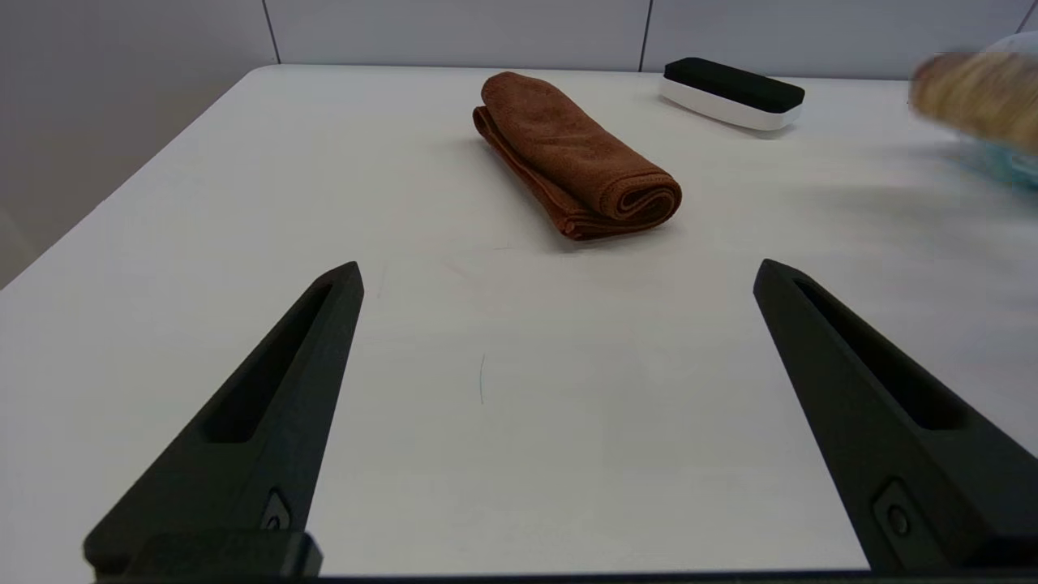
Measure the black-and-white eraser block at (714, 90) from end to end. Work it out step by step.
True size ≈ 13.8 cm
Edges: (664, 76), (799, 114)
Size in pixels = √((799 - 664)² + (114 - 76)²) = 140 px
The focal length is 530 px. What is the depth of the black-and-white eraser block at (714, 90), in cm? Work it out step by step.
Depth = focal length × true size / size in pixels = 530 × 13.8 / 140 = 52.2 cm
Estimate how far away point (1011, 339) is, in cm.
28.1
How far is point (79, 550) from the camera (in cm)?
18.5
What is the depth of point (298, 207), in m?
0.373
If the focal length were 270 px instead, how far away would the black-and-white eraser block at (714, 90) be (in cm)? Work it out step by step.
Depth = focal length × true size / size in pixels = 270 × 13.8 / 140 = 26.6 cm
